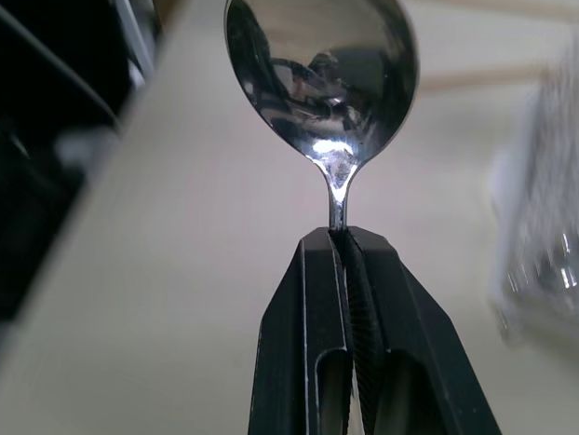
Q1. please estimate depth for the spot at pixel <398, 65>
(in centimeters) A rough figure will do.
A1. 10

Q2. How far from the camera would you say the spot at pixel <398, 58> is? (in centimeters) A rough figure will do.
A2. 10

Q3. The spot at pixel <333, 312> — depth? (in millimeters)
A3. 63

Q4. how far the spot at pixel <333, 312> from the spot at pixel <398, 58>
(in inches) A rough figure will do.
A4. 3

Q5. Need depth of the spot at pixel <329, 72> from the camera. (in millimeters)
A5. 101

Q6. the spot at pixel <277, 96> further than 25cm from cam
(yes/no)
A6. No

